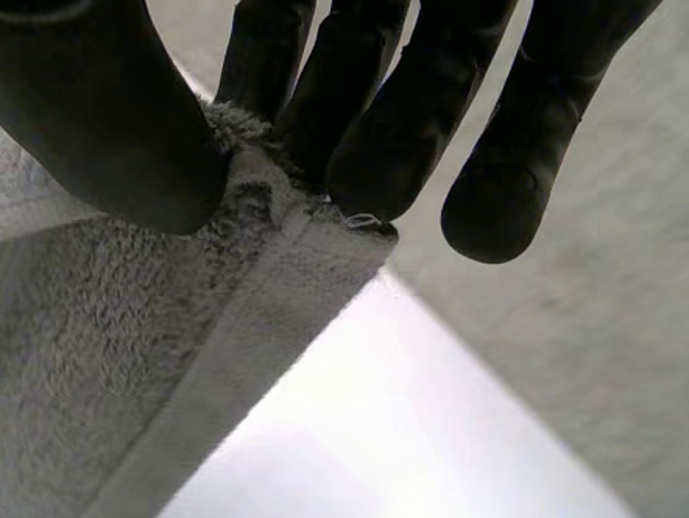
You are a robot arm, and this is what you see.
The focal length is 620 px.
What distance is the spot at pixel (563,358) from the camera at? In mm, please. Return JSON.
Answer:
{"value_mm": 674}
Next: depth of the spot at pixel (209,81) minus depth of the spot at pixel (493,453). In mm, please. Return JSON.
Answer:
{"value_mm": 241}
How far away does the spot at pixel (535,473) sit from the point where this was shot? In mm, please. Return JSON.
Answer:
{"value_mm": 600}
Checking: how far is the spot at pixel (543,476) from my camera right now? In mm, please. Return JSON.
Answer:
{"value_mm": 603}
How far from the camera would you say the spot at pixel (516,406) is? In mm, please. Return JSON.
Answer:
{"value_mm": 682}
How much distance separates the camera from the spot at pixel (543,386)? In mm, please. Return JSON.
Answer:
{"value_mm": 690}
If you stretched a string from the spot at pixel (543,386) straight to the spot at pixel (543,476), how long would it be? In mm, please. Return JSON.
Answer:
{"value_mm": 114}
